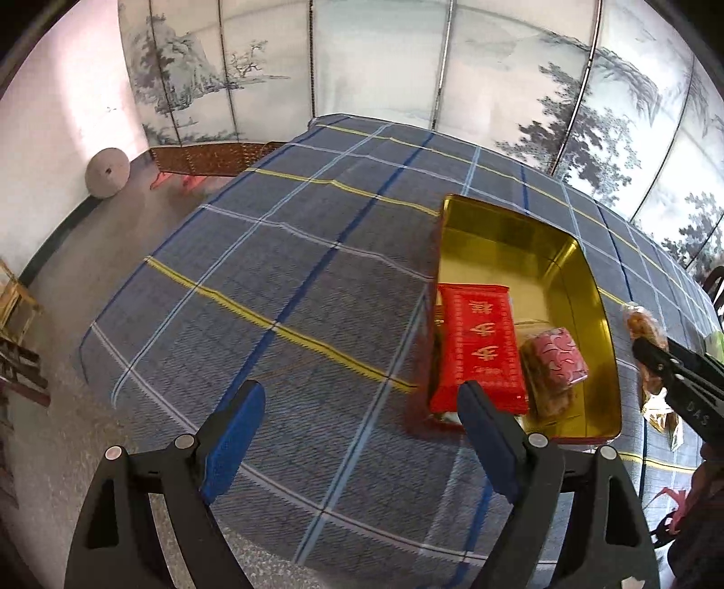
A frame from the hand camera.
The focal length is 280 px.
The spot at pixel 240,472 appears at a camera distance of 15.5 cm.
The Euclidean distance from the spot at pixel 477,509 to the spot at pixel 390,425 measures 9.2 cm.
Judging by eye, the spot at pixel 390,425 is 18.3 cm from the camera.
The depth of the spot at pixel 482,219 is 28.0 cm.
